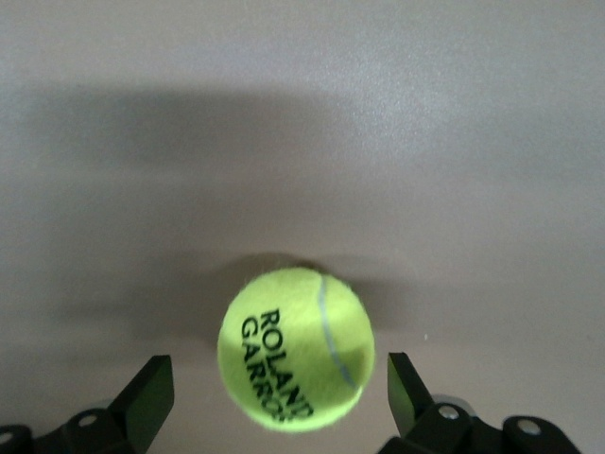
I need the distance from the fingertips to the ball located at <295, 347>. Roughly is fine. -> roughly 0.04 metres
